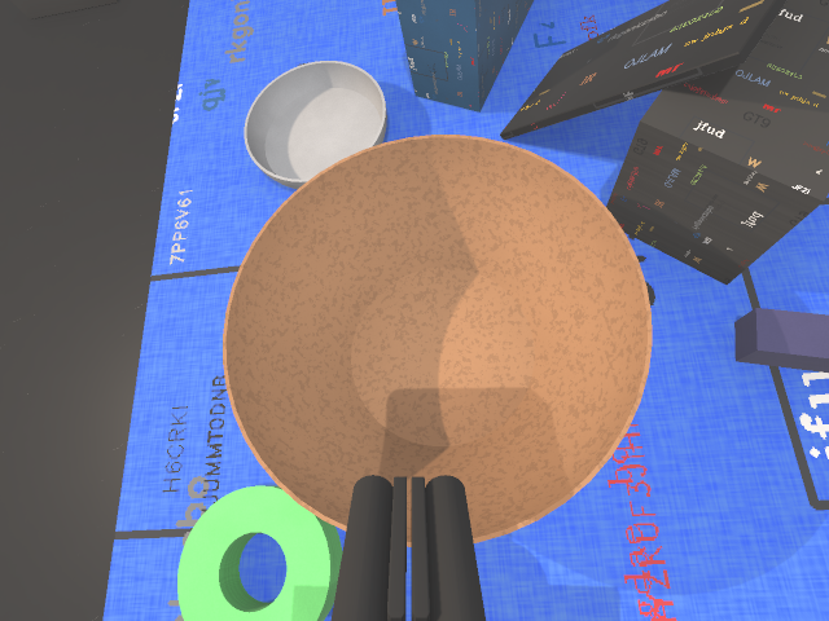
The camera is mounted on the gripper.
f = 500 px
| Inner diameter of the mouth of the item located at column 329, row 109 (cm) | 8.6 cm |
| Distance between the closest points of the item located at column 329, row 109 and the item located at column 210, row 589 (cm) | 16.5 cm |
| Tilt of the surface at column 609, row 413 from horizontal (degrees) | 67 degrees |
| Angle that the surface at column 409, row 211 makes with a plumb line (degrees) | 33 degrees |
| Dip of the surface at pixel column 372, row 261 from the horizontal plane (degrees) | 53 degrees |
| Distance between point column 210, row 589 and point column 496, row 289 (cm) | 19.5 cm |
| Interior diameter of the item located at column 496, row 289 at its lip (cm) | 16.6 cm |
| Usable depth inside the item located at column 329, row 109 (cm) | 1.6 cm |
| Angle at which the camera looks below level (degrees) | 69 degrees |
